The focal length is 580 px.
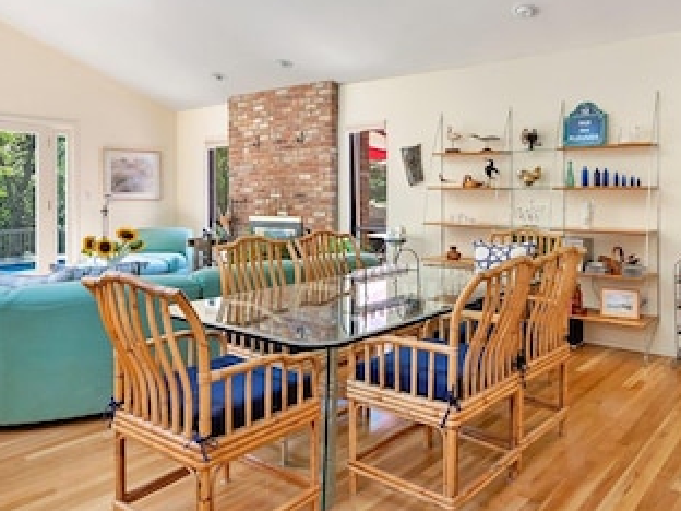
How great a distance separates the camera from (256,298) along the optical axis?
9.83 feet

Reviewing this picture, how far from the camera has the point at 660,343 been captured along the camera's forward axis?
4240 mm

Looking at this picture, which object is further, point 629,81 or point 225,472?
point 629,81

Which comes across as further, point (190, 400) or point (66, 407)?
point (66, 407)

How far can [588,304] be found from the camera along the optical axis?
455cm

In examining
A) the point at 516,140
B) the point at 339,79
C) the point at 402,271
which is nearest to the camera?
the point at 402,271

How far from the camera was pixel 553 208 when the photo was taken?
4668 millimetres

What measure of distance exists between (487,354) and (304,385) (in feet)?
2.32

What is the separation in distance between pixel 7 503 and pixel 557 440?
2.40 m

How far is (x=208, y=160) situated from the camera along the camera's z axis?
8157 millimetres

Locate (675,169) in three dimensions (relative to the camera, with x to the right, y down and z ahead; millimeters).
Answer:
(2497, -644, 4007)

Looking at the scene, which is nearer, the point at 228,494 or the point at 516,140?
the point at 228,494

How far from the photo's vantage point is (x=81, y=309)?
3.17 meters

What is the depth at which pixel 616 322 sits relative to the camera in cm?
408

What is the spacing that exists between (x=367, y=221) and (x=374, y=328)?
13.1ft

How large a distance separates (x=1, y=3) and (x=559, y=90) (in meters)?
5.73

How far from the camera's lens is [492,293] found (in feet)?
6.76

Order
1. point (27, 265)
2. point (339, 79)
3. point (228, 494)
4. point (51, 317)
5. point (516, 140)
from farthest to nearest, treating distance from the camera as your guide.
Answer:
1. point (27, 265)
2. point (339, 79)
3. point (516, 140)
4. point (51, 317)
5. point (228, 494)

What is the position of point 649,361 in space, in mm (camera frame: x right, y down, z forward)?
(2267, 757, 4103)

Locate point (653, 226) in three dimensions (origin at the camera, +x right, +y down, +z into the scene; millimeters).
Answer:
(2385, -231, 4151)

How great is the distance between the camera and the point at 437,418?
215cm

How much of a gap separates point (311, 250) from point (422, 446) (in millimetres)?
1450

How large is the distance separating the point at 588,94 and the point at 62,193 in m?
6.33
